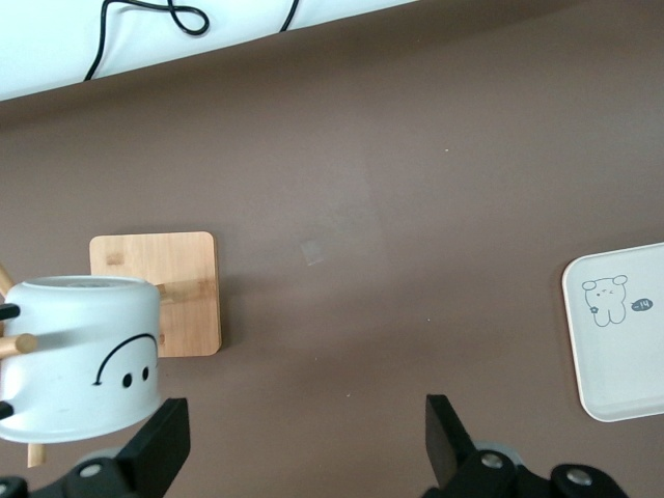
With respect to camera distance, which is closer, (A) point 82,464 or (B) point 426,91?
(A) point 82,464

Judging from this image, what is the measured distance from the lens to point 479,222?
521mm

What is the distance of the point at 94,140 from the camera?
20.50 inches

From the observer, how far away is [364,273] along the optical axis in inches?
20.59

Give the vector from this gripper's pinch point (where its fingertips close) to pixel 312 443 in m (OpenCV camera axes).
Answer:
(-0.019, 0.188, 0.363)

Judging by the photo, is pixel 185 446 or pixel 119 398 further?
pixel 119 398

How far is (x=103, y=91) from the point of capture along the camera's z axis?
1.704ft

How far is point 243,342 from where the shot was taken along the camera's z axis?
52.5 centimetres

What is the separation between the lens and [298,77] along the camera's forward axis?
519mm

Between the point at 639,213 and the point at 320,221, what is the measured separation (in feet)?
1.369

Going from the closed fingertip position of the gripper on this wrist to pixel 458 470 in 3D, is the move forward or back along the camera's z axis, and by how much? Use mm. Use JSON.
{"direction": "back", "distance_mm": 59}

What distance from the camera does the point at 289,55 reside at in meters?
0.518

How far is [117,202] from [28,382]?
14.08 inches

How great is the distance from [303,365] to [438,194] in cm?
28.4

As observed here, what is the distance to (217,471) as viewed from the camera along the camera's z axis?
1.732ft

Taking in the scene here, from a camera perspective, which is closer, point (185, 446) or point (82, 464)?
point (82, 464)

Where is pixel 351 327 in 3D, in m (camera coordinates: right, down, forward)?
(0.021, 0.096, 0.524)

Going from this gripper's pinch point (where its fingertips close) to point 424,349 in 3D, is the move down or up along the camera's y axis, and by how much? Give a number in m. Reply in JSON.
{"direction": "down", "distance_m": 0.062}

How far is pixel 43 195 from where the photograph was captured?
52.2 cm

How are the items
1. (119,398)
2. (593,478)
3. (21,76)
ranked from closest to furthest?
(593,478)
(119,398)
(21,76)

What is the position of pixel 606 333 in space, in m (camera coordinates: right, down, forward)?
(0.355, 0.105, 0.522)

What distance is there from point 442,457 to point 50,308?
21.1 cm

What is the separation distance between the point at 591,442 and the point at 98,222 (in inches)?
27.98

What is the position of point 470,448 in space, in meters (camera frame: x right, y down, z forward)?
(0.039, 0.056, 0.115)

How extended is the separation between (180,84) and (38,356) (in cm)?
41.4

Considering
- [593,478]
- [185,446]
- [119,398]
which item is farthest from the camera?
[119,398]

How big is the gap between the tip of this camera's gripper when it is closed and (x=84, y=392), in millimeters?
139
